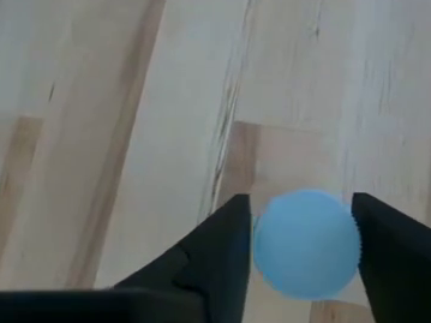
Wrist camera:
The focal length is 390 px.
What's the depth of the pale blue cap seen at <305, 243> in this frame? Reply in plain English. Along the camera's viewing axis, the pale blue cap seen at <305, 243> is 9 cm out.
i wonder if the pale blue cap seen at <305, 243> is wider than 5 cm
Reply YES or NO. NO.
